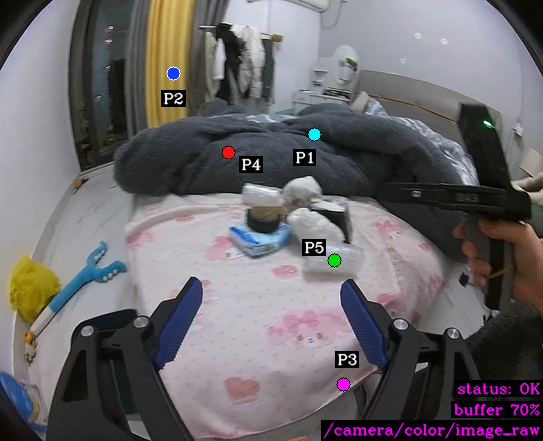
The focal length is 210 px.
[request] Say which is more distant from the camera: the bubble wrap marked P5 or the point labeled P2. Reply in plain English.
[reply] The point labeled P2 is more distant.
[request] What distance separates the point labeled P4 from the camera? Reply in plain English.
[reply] Somewhere near 38.6 centimetres.
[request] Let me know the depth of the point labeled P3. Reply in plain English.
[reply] The depth is 16.1 centimetres.
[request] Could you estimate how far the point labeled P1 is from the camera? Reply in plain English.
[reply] 49.0 centimetres.
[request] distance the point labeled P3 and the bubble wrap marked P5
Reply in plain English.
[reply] Around 14.0 centimetres.
